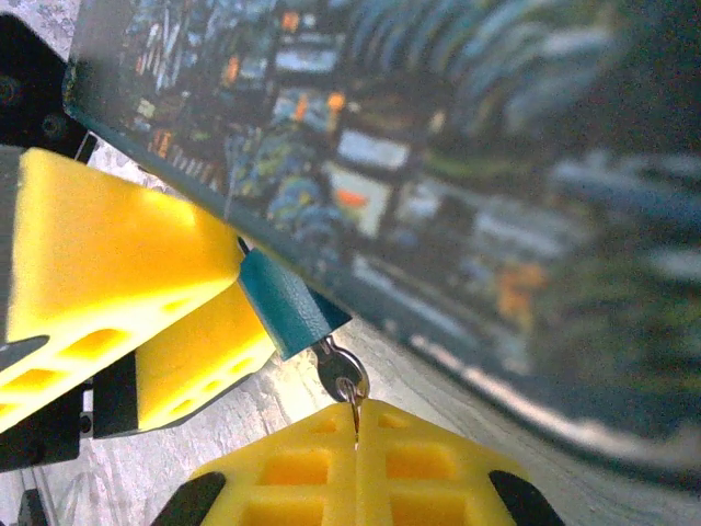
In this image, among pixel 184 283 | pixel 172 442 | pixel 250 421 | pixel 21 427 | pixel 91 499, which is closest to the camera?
pixel 184 283

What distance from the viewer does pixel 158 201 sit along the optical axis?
0.274ft

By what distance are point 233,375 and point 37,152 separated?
9.1 cm

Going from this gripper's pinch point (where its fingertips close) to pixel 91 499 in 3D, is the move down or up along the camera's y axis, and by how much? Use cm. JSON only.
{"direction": "down", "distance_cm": 12.5}

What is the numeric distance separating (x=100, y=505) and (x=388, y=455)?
11.50 inches

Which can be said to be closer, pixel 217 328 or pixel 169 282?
pixel 169 282

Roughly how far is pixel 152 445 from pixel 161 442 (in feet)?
0.039

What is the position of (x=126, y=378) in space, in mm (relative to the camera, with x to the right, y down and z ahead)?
(-73, 37, 137)

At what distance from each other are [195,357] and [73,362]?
0.187 feet

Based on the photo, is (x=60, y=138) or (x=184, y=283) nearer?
(x=184, y=283)

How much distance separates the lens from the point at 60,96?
5.72 inches

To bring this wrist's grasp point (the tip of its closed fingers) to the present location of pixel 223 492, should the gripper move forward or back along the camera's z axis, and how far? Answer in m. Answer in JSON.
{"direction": "back", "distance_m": 0.034}

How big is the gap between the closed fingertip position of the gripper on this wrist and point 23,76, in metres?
0.145

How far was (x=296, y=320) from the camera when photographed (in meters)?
0.088

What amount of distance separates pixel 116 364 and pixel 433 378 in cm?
10.3

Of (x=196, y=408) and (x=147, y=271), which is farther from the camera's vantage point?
(x=196, y=408)

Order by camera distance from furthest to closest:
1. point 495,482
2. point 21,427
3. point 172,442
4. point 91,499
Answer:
point 91,499 → point 172,442 → point 21,427 → point 495,482

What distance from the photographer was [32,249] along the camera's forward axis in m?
0.067

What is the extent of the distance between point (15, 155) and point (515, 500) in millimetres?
96

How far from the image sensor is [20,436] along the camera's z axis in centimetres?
11.6

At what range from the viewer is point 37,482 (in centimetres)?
40.6

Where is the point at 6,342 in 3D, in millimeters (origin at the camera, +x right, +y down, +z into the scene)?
(-51, 12, 63)

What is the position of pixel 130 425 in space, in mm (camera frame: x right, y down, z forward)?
(-69, 51, 132)

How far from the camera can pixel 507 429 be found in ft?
0.305

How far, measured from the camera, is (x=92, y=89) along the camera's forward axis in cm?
10.5

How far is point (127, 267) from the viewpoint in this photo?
0.246 ft

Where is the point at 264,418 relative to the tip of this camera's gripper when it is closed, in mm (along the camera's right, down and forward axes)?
(-34, 22, 65)
